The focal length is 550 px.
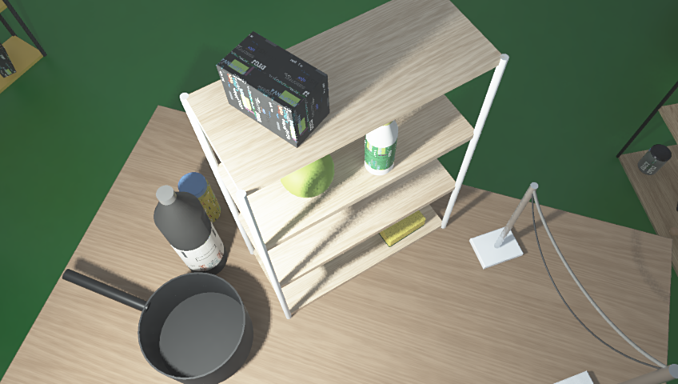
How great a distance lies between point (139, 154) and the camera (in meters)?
1.334

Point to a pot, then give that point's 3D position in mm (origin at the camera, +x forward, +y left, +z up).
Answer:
[187,326], at (1134, 313, -276)

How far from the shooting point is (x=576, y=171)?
2.101 meters

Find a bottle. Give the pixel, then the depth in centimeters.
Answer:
(189,230), 98.4 centimeters

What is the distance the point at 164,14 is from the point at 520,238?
2004 millimetres

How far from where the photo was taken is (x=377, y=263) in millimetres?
1186

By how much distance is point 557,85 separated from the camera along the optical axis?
229.2 cm

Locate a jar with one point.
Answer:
[201,192]

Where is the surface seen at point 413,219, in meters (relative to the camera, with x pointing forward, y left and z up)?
(1.185, -0.161, -0.059)

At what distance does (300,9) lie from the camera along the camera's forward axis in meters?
2.521

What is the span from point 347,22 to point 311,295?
0.595 metres

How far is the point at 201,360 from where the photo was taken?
3.614 ft

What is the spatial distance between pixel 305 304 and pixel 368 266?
15.7 cm

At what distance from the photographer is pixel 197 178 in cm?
113.7

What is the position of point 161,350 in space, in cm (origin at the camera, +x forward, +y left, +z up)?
(111.2, 36.0, -32.1)

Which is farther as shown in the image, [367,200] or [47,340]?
[47,340]

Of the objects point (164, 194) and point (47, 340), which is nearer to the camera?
point (164, 194)

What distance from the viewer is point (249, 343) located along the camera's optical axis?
1084mm

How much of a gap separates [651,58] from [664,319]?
1.625 meters
